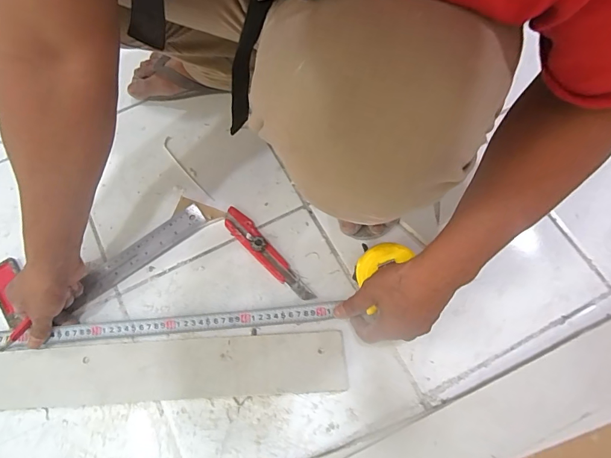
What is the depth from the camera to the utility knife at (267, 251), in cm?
53.4
